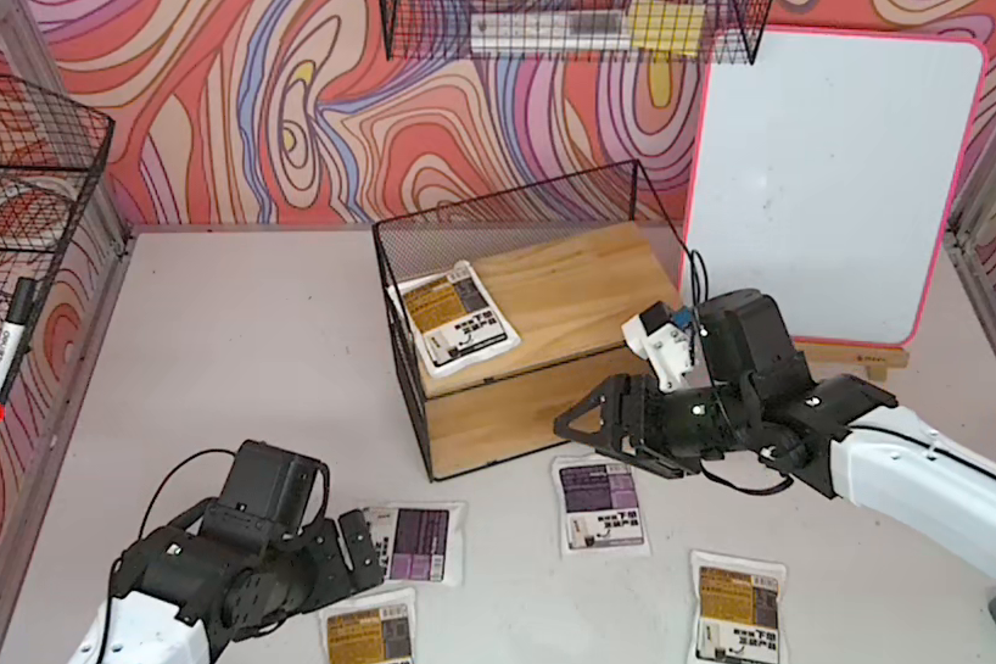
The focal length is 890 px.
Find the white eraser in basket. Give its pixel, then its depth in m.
(576, 28), 0.841 m
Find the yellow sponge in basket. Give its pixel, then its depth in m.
(686, 24), 0.926 m
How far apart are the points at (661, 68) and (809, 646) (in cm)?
67.1
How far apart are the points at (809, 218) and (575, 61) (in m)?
0.34
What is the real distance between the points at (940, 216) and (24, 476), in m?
1.08
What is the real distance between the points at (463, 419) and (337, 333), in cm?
17.5
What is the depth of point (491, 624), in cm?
88.2
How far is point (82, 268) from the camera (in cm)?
119.9
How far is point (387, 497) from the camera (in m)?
0.97
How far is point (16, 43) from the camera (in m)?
1.01
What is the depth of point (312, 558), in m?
0.73
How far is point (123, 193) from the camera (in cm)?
121.7
